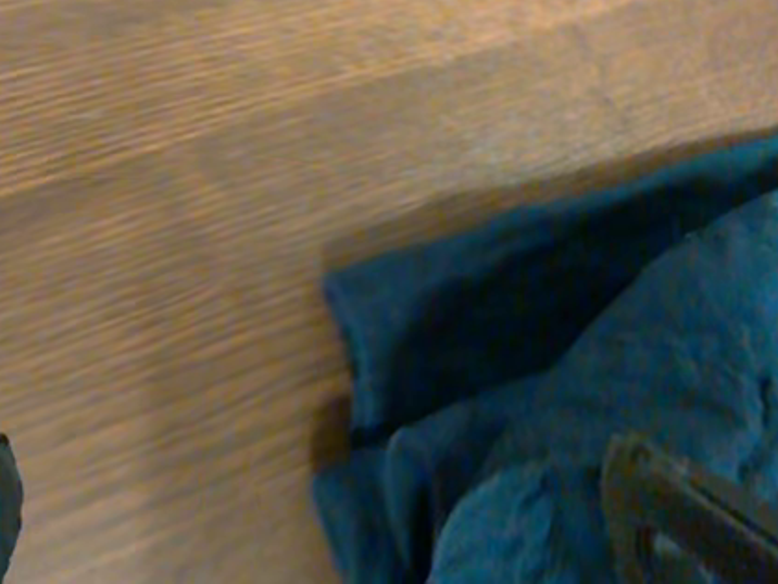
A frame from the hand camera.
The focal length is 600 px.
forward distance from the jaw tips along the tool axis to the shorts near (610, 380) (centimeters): 4.9
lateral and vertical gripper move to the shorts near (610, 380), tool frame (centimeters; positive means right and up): 7.5, -2.2
